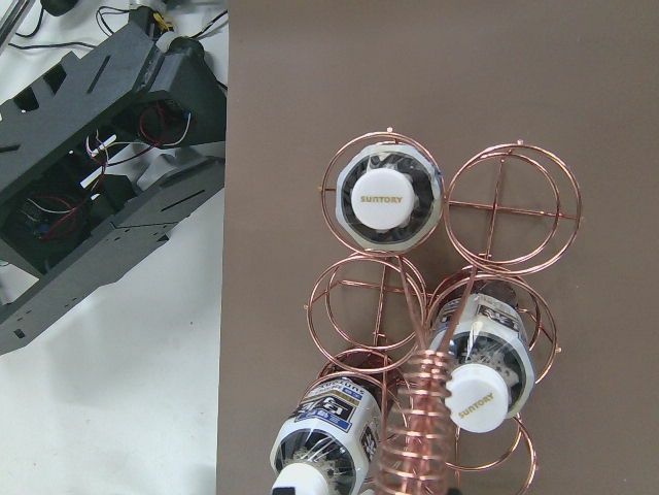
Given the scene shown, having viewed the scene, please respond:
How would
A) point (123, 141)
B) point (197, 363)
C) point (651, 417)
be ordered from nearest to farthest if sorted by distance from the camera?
point (651, 417)
point (123, 141)
point (197, 363)

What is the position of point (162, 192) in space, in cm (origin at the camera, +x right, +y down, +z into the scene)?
(-16.2, -5.6, 46.3)

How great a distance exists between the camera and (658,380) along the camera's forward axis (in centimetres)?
41.4

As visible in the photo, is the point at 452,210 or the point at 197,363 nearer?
the point at 452,210

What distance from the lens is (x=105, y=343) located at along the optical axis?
2.105 ft

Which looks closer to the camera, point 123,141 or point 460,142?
point 460,142

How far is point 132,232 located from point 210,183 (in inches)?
3.84

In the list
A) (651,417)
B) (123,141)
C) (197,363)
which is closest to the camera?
(651,417)

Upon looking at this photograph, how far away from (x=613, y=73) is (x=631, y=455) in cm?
33.3

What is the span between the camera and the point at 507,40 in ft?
1.357

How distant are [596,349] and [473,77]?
0.263 meters

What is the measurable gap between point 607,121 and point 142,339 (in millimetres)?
576

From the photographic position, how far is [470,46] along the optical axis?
42.1cm

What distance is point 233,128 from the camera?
475 mm

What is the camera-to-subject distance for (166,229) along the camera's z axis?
22.58 inches

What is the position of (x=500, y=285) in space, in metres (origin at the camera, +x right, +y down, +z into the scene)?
(0.138, 0.028, 0.386)

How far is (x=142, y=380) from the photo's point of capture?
0.632 metres

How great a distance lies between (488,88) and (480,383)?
0.285m

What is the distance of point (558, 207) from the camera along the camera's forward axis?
0.409m

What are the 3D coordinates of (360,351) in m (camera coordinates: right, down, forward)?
(0.028, 0.091, 0.433)

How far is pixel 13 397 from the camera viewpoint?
2.231 feet

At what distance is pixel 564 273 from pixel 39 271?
0.521 metres

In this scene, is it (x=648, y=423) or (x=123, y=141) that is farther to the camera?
(x=123, y=141)
